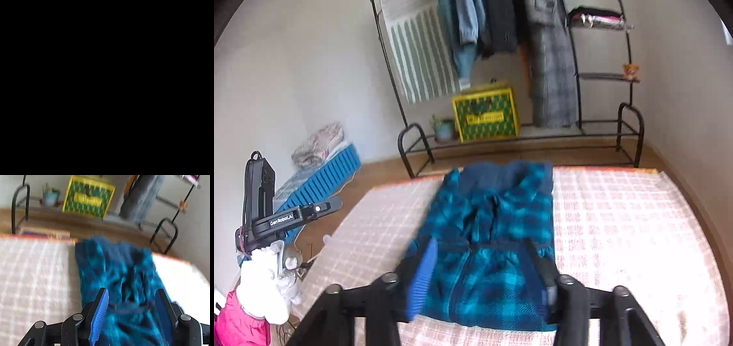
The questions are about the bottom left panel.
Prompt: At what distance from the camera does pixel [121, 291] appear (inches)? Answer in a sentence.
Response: In camera coordinates, pixel [121, 291] has a depth of 14.9in.

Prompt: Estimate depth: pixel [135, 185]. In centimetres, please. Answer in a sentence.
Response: Pixel [135, 185] sits 79.6cm from the camera.

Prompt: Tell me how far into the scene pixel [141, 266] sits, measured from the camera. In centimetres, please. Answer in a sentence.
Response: The camera sees pixel [141, 266] at a depth of 49.3cm.

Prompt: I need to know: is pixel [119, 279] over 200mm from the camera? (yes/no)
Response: Yes

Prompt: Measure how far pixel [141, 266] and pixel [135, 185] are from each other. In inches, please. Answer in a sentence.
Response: Taking depth into account, pixel [141, 266] and pixel [135, 185] are 24.6in apart.

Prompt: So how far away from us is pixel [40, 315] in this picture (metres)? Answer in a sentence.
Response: The camera sees pixel [40, 315] at a depth of 0.281m.

